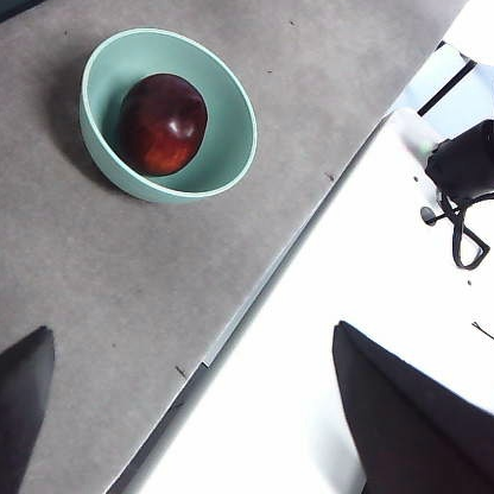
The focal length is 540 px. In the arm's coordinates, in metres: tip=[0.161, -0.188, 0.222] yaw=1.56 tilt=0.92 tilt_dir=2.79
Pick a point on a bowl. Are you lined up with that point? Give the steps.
Bowl: pixel (225, 168)
Going straight down, the gripper lands at: (44, 431)
Error right in the picture ≈ 0.094 m
Error up in the picture ≈ 0.167 m
Picture right, in the arm's axes = (cos(yaw), sin(yaw)) = (cos(1.56), sin(1.56)) = (0.011, 1.000)
Picture up, in the arm's axes = (-sin(yaw), cos(yaw)) = (-1.000, 0.011)
Move = error right × picture right + error up × picture up = 0.094 × (0.011, 1.000) + 0.167 × (-1.000, 0.011) = (-0.166, 0.096) m
Goal = tip + move = (0.161, -0.188) + (-0.166, 0.096) = (-0.005, -0.092) m
Distance to move = √((-0.166)² + 0.096²) = 0.192 m
Lined up (within 0.02 m)? 0.192 ≥ 0.02, so no
